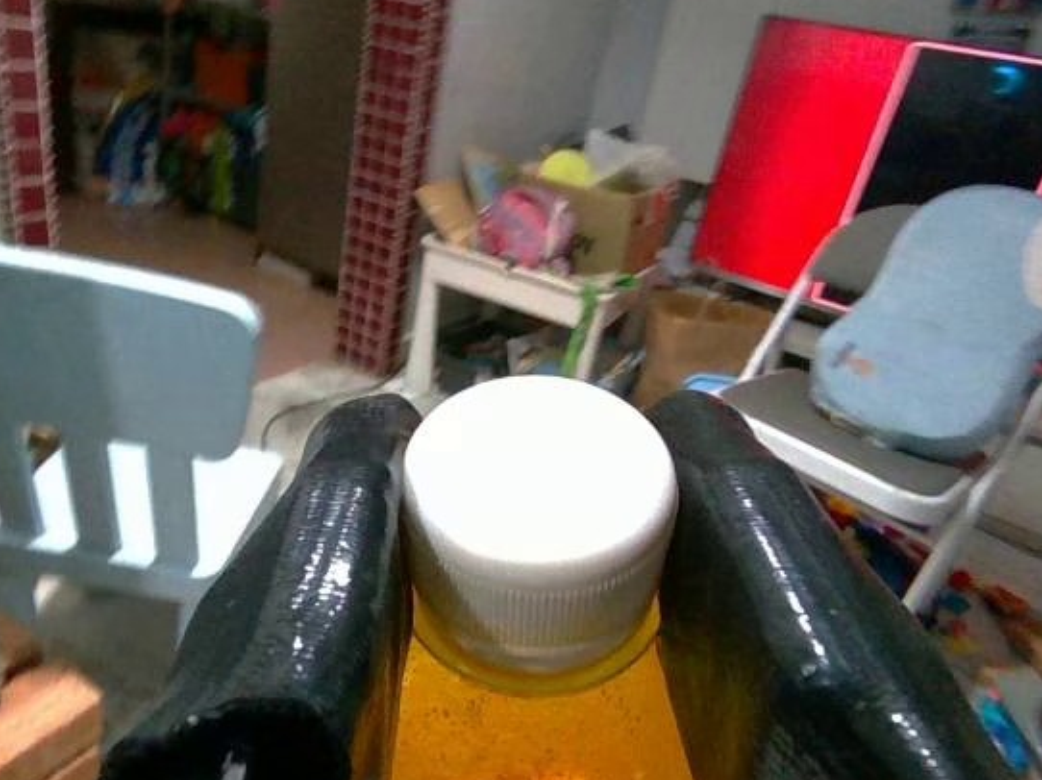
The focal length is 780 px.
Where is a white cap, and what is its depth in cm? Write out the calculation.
Location: (541, 481)
Edge pixels: (410, 525), (671, 525)
Apparent size = 671 - 410 = 261 px
Real size ≈ 2.5 cm
Depth = focal length · real size / apparent size = 780 · 2.5 / 261 = 7.5 cm
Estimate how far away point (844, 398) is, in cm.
125.7
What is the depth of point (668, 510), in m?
0.07
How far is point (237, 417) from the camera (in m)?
0.77
